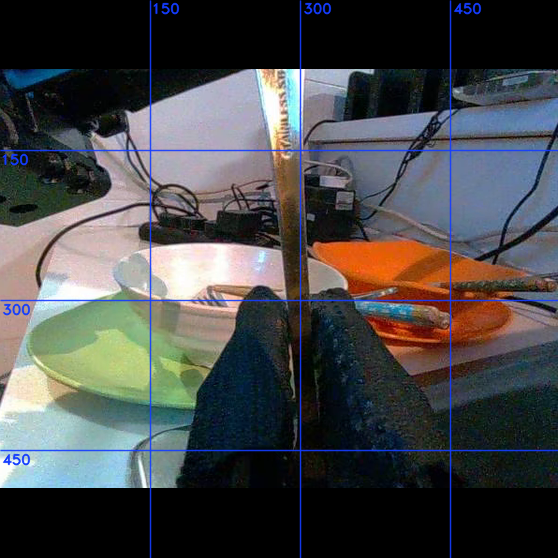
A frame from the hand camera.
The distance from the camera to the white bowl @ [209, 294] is 31.0 cm.
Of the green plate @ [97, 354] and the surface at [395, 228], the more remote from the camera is the surface at [395, 228].
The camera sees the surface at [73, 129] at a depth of 9.6 cm.
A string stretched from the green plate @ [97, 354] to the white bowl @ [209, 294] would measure 9.8 cm.
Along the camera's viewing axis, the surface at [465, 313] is 32.9 cm out.
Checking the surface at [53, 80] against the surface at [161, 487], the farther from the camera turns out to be the surface at [161, 487].
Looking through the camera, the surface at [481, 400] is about 26.9 cm away.
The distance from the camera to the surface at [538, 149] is 42.1 cm.
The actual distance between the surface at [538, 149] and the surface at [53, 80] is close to 49.0 cm.
